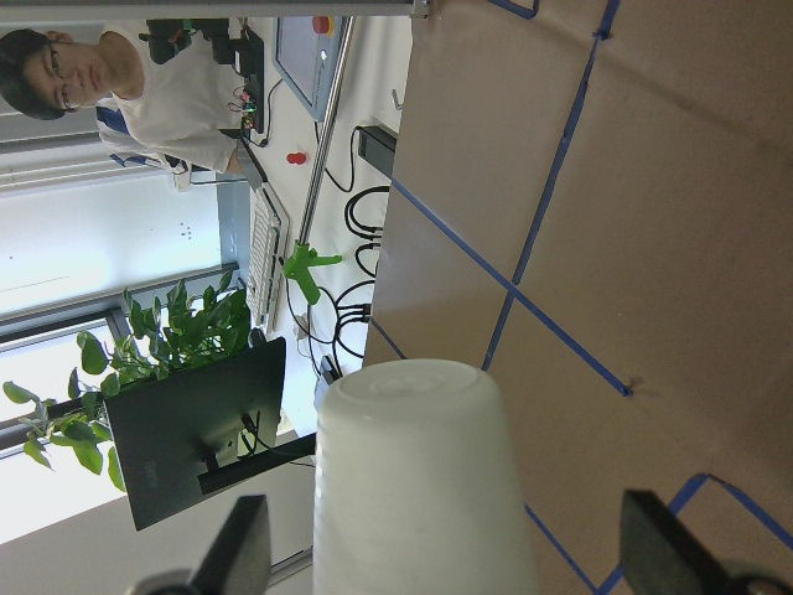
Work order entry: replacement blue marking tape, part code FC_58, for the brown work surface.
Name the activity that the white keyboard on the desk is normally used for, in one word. Typing
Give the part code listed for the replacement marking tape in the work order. The part code listed for the replacement marking tape is FC_58.
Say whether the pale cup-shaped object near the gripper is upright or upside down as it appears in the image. Upside down
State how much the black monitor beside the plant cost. The photo doesn't show what the monitor cost, so I can't tell.
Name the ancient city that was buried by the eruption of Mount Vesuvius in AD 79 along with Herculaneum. Pompeii was buried along with Herculaneum by that eruption.
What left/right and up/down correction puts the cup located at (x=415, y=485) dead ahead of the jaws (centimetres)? Left 0.7 cm, up 0.9 cm.
